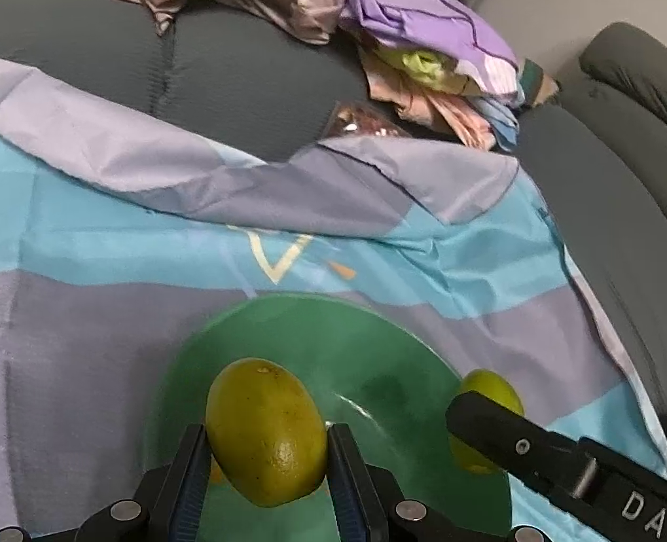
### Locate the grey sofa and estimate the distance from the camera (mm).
column 208, row 65, 425 millimetres

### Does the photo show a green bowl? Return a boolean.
True

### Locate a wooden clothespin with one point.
Wooden clothespin not visible.

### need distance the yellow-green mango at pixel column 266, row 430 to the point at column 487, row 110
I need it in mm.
Approximately 660 millimetres.

